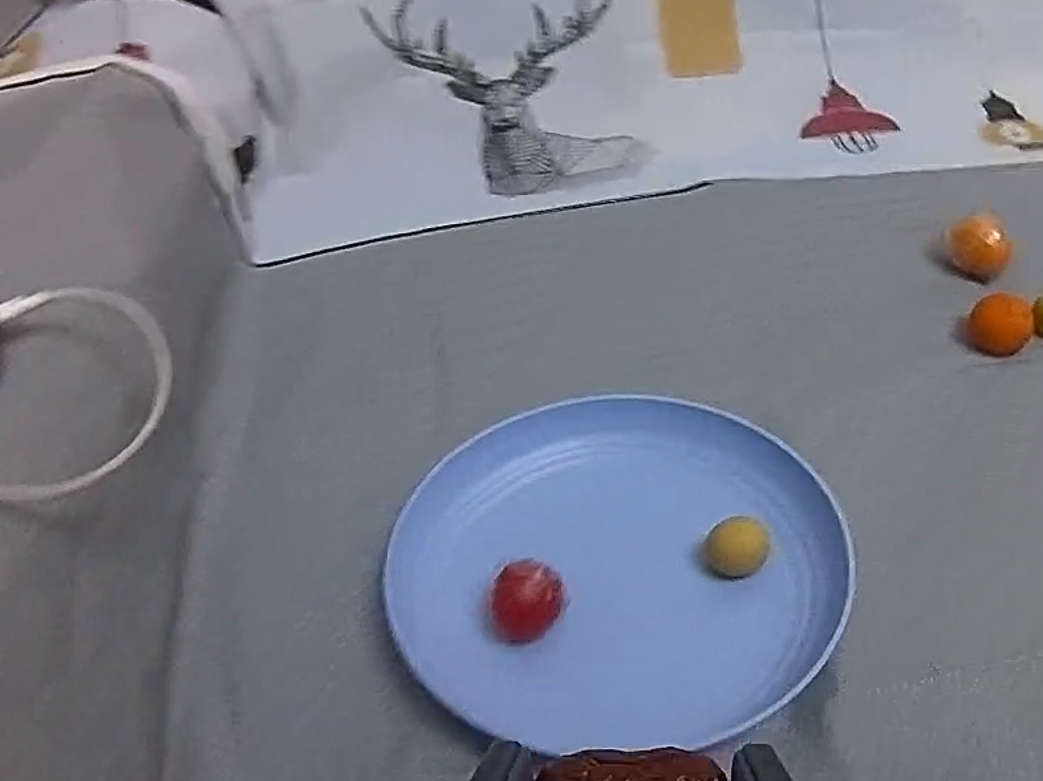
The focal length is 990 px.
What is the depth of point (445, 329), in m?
0.567
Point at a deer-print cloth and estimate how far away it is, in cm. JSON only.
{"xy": [800, 43], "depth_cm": 69.9}
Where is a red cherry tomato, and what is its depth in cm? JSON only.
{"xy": [528, 600], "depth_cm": 40.2}
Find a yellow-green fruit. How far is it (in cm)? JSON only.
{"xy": [737, 546], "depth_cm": 42.3}
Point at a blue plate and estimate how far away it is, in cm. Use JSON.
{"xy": [668, 480], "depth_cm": 46.6}
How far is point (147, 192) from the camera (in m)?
0.461
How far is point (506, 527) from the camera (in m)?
0.450
